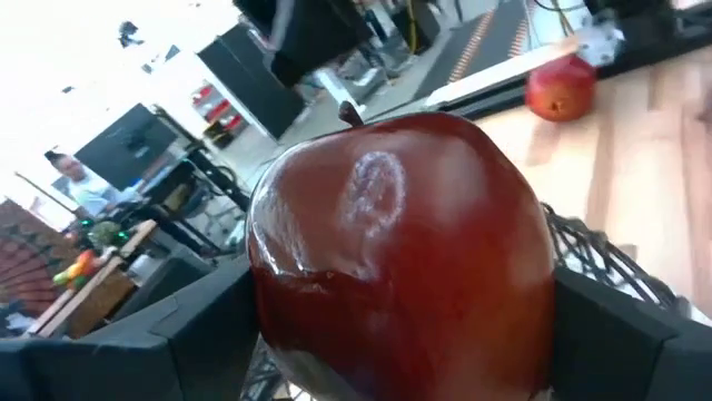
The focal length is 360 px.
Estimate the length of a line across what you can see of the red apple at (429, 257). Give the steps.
Physical span ≈ 6.6 cm
Opposite edges: (249, 257), (550, 257)
Span in the image = 550 - 249 = 301 px
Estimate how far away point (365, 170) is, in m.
0.073
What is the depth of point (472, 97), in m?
0.649
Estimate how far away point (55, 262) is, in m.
2.692
